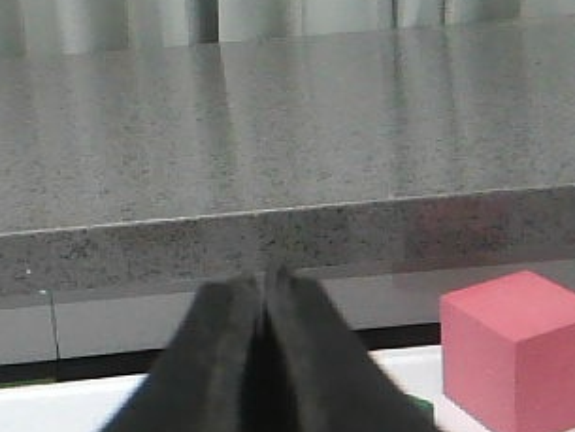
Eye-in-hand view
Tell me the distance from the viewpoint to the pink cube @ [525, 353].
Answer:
459 mm
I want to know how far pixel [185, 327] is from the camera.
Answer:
107 mm
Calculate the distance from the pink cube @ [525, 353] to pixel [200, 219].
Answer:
191 mm
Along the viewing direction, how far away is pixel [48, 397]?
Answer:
547 mm
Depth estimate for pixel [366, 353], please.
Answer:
99 mm
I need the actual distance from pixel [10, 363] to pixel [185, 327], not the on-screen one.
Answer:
491 mm
